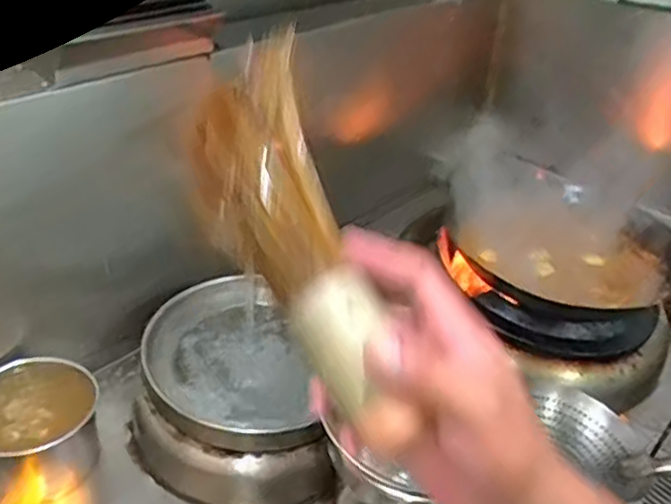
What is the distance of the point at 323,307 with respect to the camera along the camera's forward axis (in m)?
0.37

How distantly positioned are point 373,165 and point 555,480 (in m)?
1.08

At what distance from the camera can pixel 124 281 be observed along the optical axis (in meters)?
1.09

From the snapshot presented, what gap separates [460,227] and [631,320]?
0.33 meters

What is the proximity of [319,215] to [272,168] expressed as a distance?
0.04 metres

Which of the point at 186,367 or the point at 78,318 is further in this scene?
the point at 78,318

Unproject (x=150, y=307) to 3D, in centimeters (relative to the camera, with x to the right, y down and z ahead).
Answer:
(-30.3, 9.0, 109.9)

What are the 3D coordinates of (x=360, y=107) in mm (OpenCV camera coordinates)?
(51, -296, 1375)

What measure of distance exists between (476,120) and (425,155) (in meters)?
0.15

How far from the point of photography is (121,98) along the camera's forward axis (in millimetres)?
1019

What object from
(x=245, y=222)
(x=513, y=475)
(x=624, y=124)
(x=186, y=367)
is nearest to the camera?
(x=513, y=475)

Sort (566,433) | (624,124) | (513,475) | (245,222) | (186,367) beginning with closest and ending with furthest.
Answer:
1. (513,475)
2. (245,222)
3. (186,367)
4. (566,433)
5. (624,124)

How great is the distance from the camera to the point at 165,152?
1061 mm

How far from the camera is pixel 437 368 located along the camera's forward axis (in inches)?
13.22

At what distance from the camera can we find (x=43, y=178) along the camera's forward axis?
103.0 cm

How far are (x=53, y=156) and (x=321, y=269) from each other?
793mm

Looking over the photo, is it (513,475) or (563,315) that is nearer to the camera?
(513,475)

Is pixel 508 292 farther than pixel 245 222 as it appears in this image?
Yes

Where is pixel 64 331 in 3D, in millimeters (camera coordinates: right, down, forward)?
(-432, 126, 1068)

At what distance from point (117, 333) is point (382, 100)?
674 millimetres

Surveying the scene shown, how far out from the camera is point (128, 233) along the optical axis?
3.548 ft

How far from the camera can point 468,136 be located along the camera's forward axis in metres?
1.15

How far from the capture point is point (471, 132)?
114.2 centimetres
